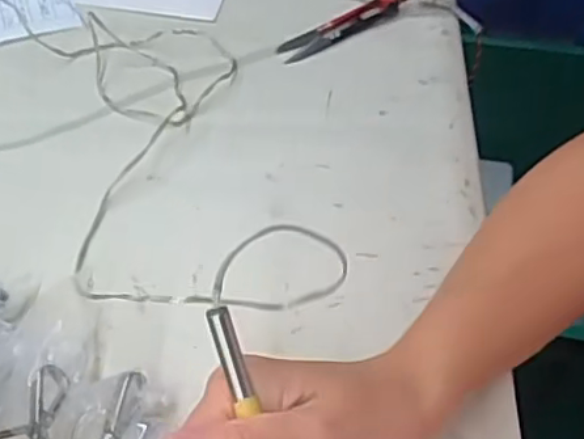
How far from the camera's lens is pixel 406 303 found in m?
0.422

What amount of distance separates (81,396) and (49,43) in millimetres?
326

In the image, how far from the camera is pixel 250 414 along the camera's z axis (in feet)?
0.887

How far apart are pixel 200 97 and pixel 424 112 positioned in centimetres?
15.7

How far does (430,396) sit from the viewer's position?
314 mm

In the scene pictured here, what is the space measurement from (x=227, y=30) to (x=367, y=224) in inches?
8.83

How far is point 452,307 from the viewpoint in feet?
1.181

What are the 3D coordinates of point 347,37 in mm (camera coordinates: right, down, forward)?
(40, -137, 591)

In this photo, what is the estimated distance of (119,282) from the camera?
1.372 ft

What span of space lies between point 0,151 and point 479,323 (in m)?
0.342

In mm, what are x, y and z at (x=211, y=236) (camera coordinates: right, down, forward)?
(-50, 11, 445)

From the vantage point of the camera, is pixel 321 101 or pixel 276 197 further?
pixel 321 101

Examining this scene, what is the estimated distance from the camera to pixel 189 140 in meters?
0.503

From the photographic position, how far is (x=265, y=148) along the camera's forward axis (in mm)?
504

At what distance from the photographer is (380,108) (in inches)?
21.16

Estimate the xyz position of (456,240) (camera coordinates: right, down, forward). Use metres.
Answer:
(0.096, 0.014, 0.453)

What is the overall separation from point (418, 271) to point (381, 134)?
0.123 meters

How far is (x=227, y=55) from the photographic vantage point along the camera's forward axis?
1.868ft

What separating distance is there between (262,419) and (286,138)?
0.278 m

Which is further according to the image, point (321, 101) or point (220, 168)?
point (321, 101)
